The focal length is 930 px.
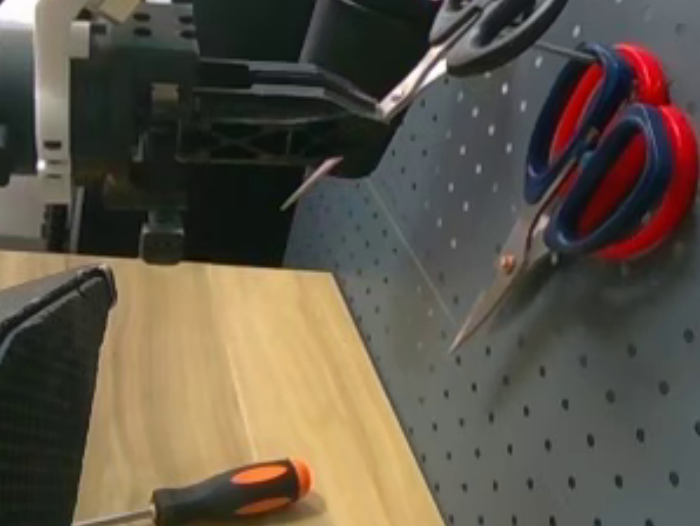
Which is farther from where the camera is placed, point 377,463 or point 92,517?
point 377,463

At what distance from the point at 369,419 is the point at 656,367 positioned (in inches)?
10.18

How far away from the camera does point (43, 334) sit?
85 millimetres

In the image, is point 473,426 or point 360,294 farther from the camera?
point 360,294

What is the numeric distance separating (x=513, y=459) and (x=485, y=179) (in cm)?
14.7

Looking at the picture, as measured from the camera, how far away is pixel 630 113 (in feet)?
1.113

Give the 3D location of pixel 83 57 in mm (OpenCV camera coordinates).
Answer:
(-81, -62, 276)

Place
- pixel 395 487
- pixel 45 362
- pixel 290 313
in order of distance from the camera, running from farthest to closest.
pixel 290 313 → pixel 395 487 → pixel 45 362

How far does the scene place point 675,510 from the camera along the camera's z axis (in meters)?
0.341

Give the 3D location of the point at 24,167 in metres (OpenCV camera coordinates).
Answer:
(-0.104, -0.031, 0.294)

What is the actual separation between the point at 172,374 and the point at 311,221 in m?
0.258

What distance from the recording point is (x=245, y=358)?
1.999ft

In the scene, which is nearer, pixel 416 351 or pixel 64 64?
pixel 64 64

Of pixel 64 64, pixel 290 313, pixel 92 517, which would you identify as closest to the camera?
pixel 64 64

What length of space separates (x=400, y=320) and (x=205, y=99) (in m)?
0.319

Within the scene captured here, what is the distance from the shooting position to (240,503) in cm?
47.5

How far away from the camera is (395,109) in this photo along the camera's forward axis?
0.323 meters

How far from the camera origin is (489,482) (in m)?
0.471

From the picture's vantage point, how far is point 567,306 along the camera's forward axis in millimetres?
412

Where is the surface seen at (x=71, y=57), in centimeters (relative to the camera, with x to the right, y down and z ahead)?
(-8.4, -6.2, 27.5)

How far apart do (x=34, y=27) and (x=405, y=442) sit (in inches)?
14.22

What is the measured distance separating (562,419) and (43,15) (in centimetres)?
27.5

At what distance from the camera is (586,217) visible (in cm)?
36.5
